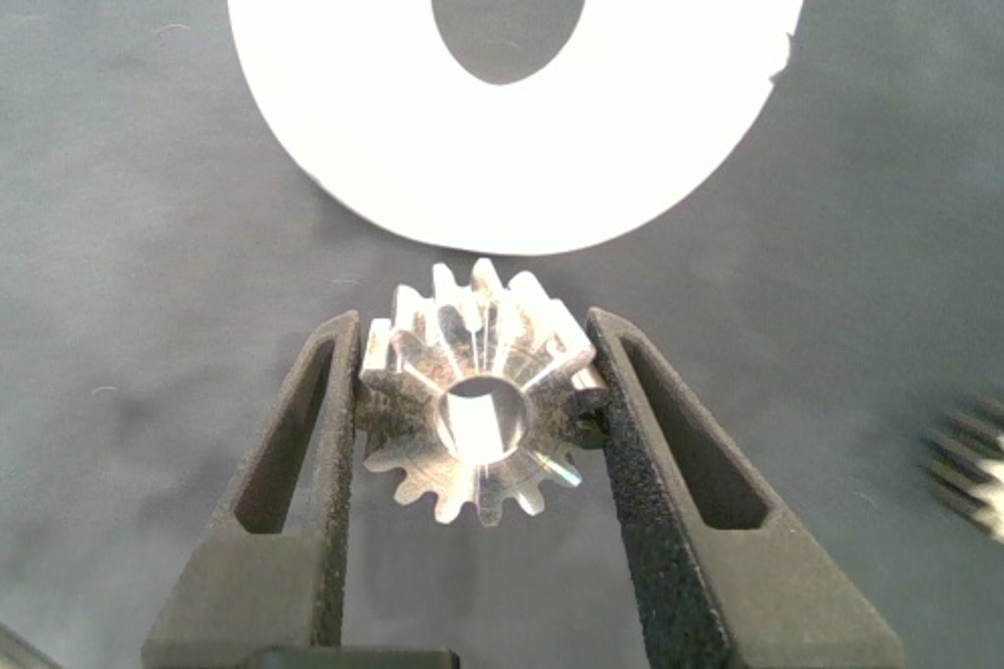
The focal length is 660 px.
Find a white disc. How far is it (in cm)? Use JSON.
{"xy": [525, 168], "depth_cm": 17.7}
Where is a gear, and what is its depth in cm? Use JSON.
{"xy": [478, 375], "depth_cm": 10.9}
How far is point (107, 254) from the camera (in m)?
0.200
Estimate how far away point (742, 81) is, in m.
0.168
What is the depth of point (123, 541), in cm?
23.1
